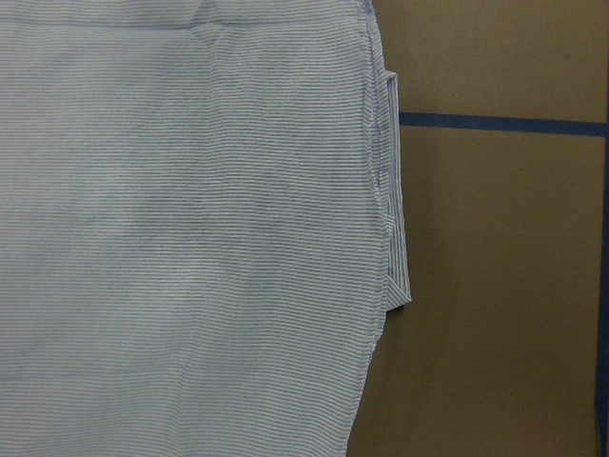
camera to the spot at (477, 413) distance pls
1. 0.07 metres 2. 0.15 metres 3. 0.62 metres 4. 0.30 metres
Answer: 4. 0.30 metres
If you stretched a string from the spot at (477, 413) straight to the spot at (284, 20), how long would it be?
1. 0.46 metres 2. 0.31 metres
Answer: 2. 0.31 metres
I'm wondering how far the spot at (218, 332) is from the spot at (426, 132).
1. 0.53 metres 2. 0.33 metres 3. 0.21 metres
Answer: 3. 0.21 metres
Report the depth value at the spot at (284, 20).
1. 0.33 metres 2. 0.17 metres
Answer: 1. 0.33 metres
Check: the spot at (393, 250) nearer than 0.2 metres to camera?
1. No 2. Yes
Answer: 1. No
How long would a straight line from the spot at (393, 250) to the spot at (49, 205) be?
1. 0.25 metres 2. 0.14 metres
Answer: 1. 0.25 metres
